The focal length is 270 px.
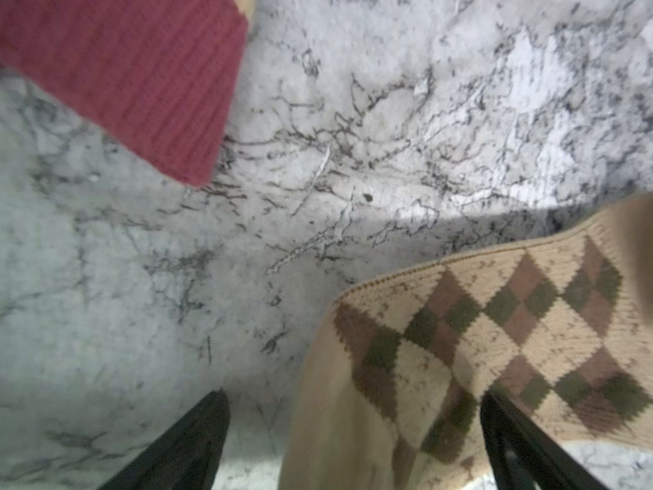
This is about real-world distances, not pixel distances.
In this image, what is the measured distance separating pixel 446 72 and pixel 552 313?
0.302 feet

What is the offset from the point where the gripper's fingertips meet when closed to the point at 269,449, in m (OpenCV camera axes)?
(-0.029, 0.019, 0.009)

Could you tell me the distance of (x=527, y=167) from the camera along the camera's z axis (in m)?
0.100

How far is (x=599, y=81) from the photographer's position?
0.099 metres

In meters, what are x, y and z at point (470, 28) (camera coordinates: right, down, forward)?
(0.051, -0.072, 0.094)

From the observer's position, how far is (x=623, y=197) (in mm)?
104

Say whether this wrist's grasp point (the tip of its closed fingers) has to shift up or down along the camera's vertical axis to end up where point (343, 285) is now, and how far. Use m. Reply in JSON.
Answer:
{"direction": "up", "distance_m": 0.038}

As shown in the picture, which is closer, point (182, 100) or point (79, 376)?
point (182, 100)

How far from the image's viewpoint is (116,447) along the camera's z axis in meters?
0.099

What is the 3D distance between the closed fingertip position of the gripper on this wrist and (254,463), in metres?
0.043

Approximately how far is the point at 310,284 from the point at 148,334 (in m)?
0.056

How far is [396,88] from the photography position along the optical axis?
0.094m

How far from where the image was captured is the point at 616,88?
9.9 cm

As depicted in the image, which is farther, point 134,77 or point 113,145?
point 113,145

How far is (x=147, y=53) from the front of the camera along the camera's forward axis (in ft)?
0.216

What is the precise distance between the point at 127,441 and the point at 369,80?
0.469 ft

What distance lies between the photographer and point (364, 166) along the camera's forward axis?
3.78 inches

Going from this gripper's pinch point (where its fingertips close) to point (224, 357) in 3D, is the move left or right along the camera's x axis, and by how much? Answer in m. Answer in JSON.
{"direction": "left", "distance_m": 0.044}

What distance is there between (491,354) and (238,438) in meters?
0.097

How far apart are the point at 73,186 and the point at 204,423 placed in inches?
3.13

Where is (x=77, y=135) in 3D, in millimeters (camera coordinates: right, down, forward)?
(-74, -31, 90)

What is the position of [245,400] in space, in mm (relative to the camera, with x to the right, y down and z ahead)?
(-29, 53, 101)

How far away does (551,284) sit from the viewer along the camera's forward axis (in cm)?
9.5

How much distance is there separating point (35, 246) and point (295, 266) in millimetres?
79
